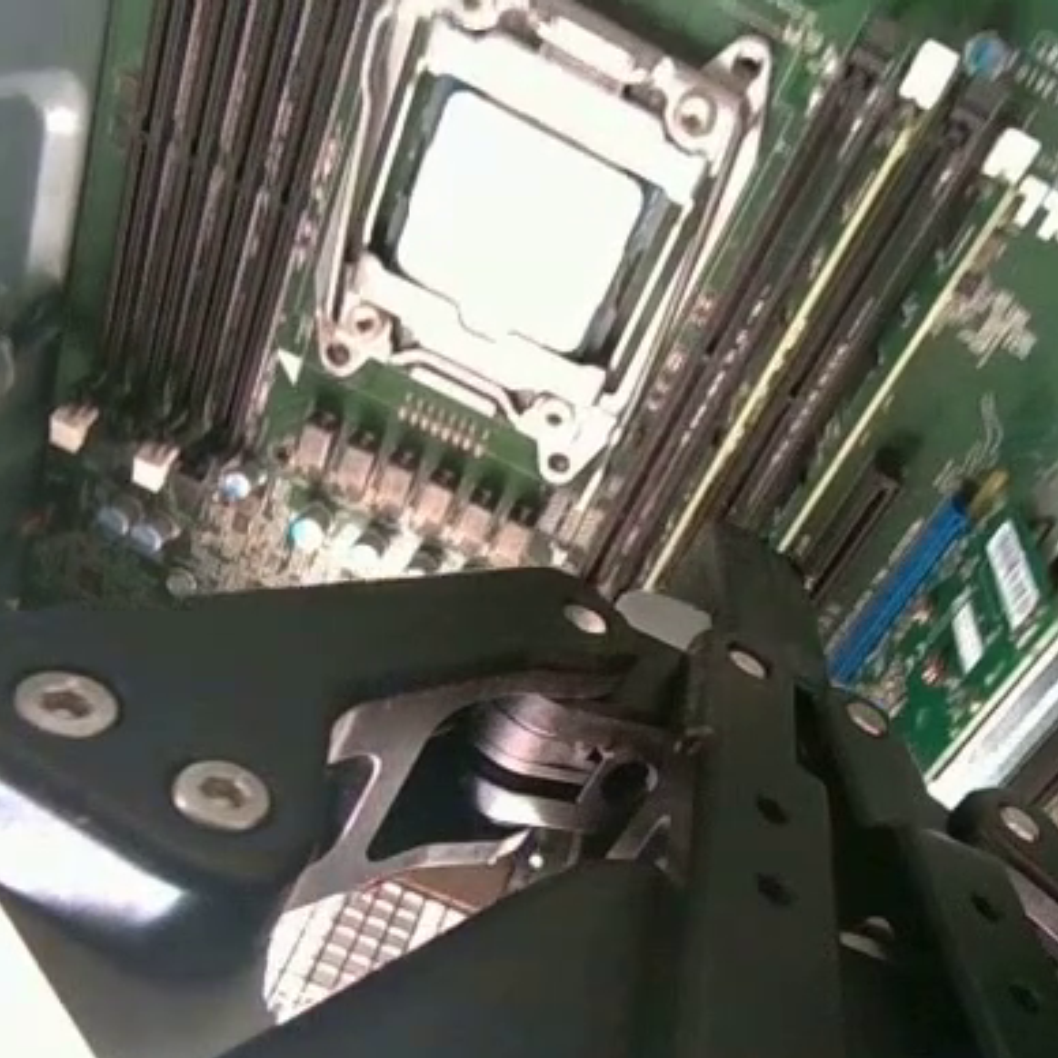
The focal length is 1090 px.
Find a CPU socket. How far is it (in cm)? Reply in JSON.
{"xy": [552, 170], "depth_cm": 21.5}
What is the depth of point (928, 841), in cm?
10.5
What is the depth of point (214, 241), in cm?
23.4
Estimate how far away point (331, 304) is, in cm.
23.8
